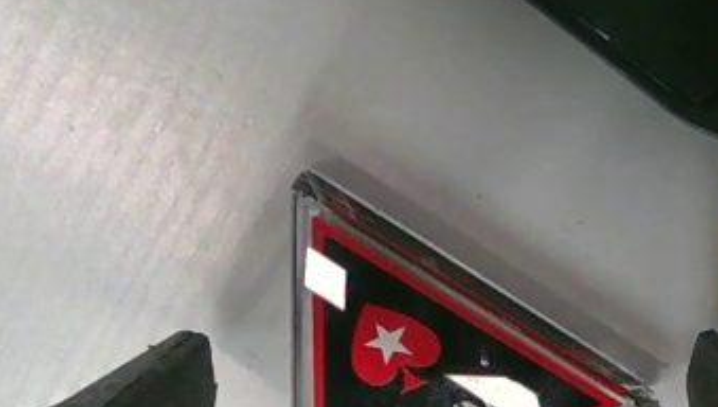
camera to the surface at (181,83) distance pls
A rough figure will do. Tell me briefly.
=> Seen from the camera, the surface at (181,83) lies at a depth of 15 cm.
Estimate how far from the lens the surface at (45,168) is. A rough figure will do. Tell me briefly.
=> Measured from the camera, the surface at (45,168) is 15 cm away.
Tell me how far into the scene the surface at (111,20) sits, measured from the camera. A rough figure will do. Tell me briefly.
=> The surface at (111,20) has a depth from the camera of 14 cm.
Work out how far the surface at (532,369) is from the camera's viewpoint. A rough figure will do. Tell me briefly.
=> From the viewpoint of this photo, the surface at (532,369) is 15 cm away.
How far is the surface at (613,399) from where the picture was taken? A rough figure will do. Tell me briefly.
=> From where the picture was taken, the surface at (613,399) is about 15 cm away.
For the log: distance between the surface at (45,168) and the surface at (613,399)? A rough figure will do. Tell me briefly.
=> Measured point to point, the surface at (45,168) and the surface at (613,399) are 10 cm apart.
